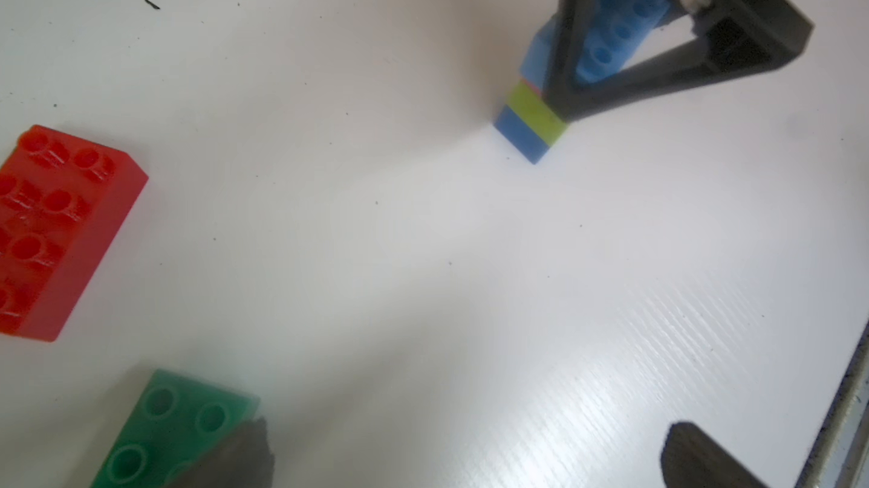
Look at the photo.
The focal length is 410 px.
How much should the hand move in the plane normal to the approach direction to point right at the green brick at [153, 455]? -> 9.4 centimeters to the left, 2.7 centimeters down
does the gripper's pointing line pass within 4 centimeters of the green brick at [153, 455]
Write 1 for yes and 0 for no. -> 0
